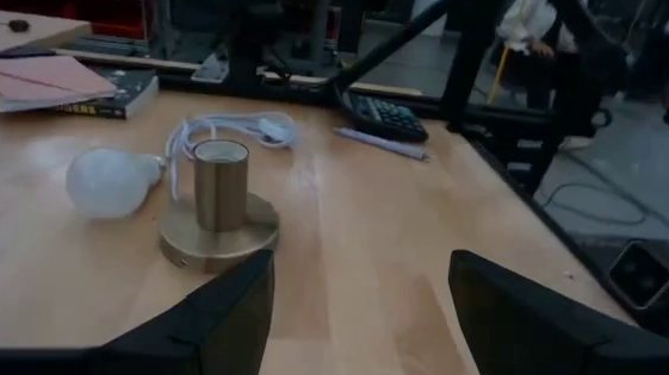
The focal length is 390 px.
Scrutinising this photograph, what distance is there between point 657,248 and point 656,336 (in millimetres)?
316

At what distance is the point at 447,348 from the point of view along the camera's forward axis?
255mm

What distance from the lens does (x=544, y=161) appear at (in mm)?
709

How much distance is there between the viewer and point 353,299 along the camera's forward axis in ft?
0.921

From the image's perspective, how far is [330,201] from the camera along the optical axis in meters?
0.393

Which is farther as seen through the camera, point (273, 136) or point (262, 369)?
point (273, 136)

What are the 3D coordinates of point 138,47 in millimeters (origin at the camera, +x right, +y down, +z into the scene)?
(-1241, -892, 2431)

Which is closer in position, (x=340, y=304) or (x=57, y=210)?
(x=340, y=304)

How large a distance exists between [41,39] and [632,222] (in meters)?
2.658

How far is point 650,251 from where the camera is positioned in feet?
0.995

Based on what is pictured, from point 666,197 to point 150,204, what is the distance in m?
3.008

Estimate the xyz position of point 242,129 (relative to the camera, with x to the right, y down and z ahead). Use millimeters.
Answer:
(-118, -75, 497)

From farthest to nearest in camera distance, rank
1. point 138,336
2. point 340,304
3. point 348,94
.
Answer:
point 348,94
point 340,304
point 138,336

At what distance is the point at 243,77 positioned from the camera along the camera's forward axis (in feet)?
2.021

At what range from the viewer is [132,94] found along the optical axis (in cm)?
51.8

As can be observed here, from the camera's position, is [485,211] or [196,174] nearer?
[196,174]

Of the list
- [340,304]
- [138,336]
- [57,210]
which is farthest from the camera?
[57,210]

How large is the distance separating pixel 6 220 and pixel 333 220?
0.267m

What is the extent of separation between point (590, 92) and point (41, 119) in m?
0.818

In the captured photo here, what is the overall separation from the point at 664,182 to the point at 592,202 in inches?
30.25

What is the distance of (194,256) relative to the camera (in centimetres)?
27.2

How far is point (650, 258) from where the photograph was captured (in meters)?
0.302

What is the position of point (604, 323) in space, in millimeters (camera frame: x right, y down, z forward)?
(46, 23, 65)
